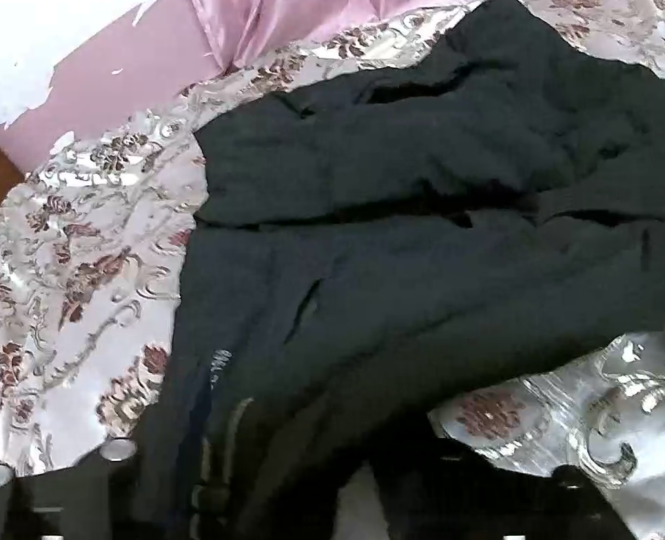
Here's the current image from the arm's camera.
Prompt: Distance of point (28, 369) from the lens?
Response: Approximately 41 cm.

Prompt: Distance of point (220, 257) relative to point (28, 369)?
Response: It comes to 32 cm.

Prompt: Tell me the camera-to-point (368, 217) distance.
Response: The camera is 35 cm from point (368, 217).

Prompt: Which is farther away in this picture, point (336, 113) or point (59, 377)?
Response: Point (336, 113) is the farther one.

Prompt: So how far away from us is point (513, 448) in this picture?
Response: About 22 cm from the camera.

